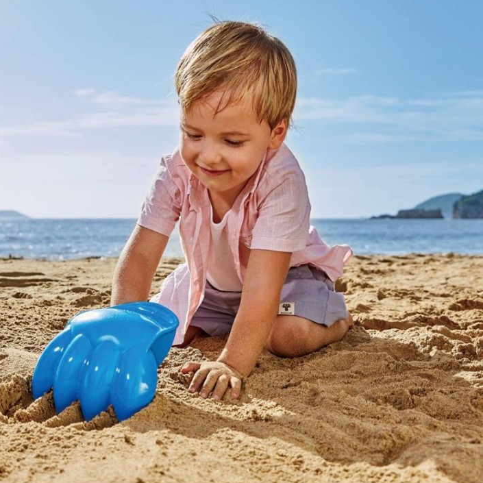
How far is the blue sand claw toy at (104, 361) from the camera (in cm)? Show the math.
Opposite edges: (37, 360), (164, 359)
Real size ≈ 12.8 cm
Apparent size = √((164 - 37)² + (360 - 359)²) = 127 px
Focal length ≈ 590 px
Distance from the camera = focal length · real size / apparent size = 590 · 12.8 / 127 = 59.5 cm
